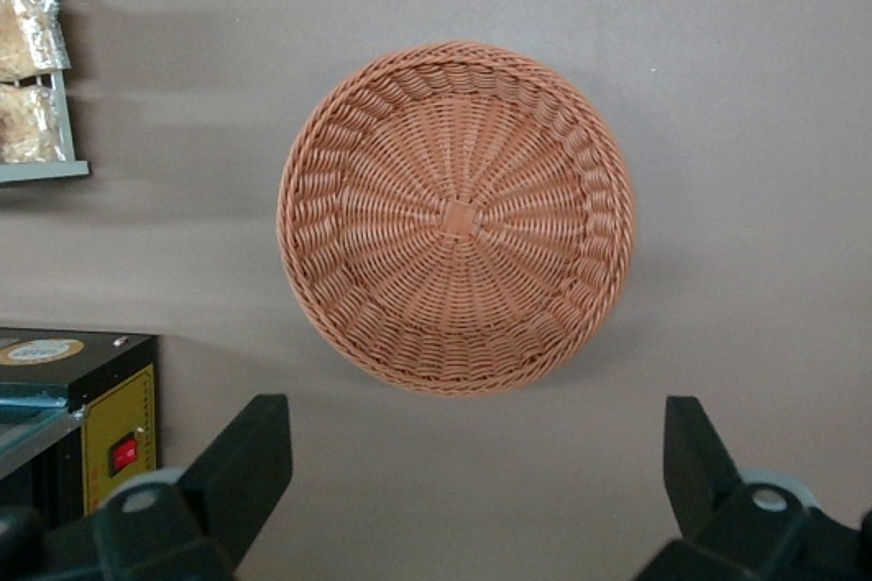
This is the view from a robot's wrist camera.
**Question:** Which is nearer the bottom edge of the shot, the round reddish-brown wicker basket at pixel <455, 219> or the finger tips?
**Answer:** The finger tips.

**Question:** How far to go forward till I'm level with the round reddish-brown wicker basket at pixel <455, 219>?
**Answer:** 401 mm.

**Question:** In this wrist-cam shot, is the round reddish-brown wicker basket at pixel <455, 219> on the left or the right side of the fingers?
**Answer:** Left.

